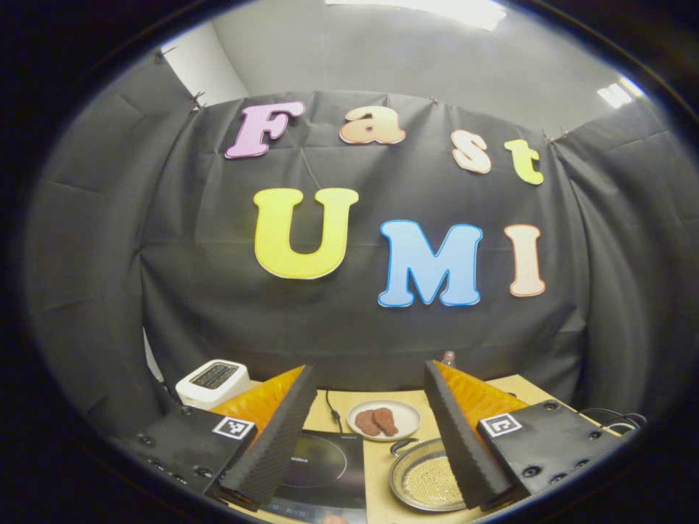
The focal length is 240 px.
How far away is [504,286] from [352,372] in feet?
2.156

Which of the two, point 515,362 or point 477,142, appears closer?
point 515,362

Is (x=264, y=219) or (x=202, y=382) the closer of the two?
(x=202, y=382)

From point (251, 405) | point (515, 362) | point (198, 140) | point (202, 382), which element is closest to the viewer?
point (251, 405)

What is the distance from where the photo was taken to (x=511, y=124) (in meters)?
0.830

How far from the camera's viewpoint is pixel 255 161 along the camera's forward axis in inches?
31.10

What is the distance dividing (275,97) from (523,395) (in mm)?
1865

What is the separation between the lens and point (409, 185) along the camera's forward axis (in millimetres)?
781

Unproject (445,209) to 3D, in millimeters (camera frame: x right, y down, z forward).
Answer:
(341, -214, 765)

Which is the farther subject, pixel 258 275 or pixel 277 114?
pixel 277 114

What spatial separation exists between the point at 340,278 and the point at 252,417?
0.679m

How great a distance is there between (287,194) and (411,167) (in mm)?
469

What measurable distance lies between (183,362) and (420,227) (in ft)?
3.646

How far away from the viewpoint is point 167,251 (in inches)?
28.51

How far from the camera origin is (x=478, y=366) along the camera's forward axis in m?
0.696

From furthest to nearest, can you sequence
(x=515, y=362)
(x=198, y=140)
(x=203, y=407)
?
(x=198, y=140) → (x=515, y=362) → (x=203, y=407)

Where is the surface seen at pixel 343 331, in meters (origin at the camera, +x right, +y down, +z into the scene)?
(-0.023, 0.262, 0.742)

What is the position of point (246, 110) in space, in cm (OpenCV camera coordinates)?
(-54.5, -87.5, 86.3)

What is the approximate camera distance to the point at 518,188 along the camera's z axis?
0.759 metres

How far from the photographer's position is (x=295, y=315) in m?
0.743

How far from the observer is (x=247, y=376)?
0.569 m

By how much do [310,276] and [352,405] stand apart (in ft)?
1.653

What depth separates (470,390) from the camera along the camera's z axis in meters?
0.094
